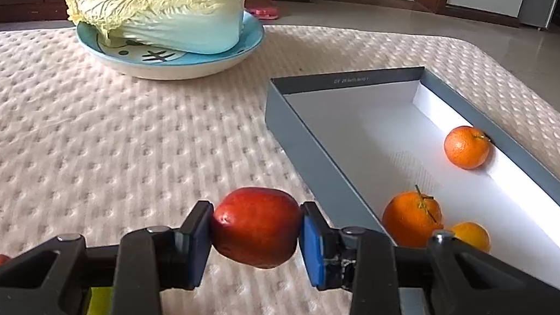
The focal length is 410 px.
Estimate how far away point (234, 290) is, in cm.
20.9
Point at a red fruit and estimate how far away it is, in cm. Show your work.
Pixel: (256, 223)
Endpoints: (213, 214), (297, 236)
Apparent size = sqrt((297 - 213)^2 + (236 - 214)^2) = 87 px
Actual size: about 3.0 cm
Distance = focal length * actual size / apparent size = 410 * 3.0 / 87 = 14.1 cm
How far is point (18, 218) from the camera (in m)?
0.22
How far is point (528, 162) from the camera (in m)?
0.28
